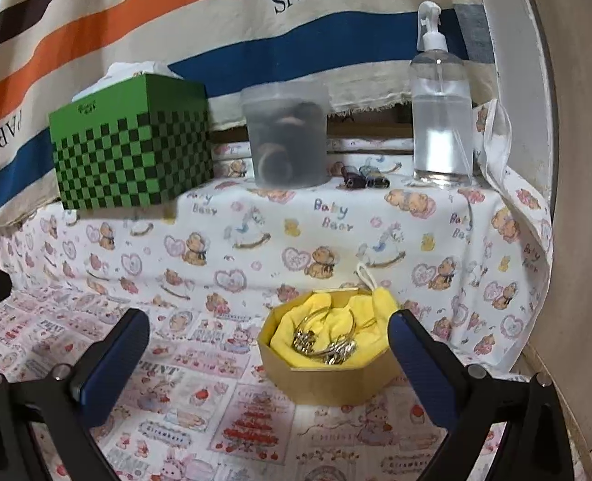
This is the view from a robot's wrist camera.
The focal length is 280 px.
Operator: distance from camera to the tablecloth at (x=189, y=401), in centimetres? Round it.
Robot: about 19 centimetres
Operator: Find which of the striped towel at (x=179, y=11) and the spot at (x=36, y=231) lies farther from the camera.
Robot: the spot at (x=36, y=231)
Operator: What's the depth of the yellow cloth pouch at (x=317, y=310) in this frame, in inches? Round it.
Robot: about 11 inches
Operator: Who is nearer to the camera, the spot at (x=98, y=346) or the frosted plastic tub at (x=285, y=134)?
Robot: the spot at (x=98, y=346)
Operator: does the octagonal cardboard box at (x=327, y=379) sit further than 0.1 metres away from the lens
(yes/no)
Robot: yes
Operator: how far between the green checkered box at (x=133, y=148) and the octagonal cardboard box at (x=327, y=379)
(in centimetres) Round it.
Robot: about 26 centimetres
